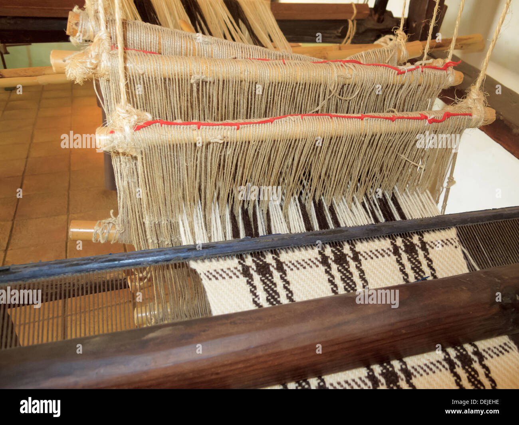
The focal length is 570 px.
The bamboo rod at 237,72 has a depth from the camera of 3 feet.
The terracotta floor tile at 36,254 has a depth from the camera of 8 feet.
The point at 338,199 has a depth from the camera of 4 feet.
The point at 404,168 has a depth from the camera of 4 feet.
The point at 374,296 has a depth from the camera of 3 feet.
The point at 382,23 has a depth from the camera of 7 feet.
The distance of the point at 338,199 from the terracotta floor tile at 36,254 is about 6 feet.
